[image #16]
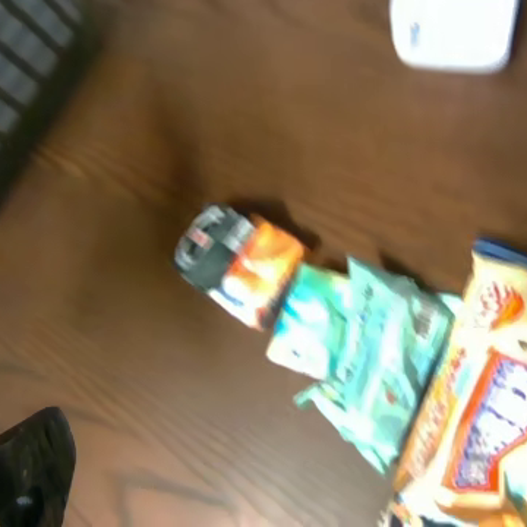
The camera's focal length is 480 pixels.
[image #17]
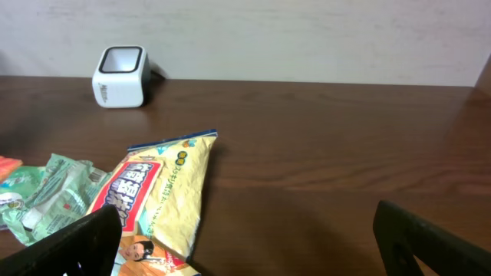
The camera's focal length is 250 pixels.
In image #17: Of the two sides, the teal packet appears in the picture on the left.
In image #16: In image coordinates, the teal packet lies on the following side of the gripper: right.
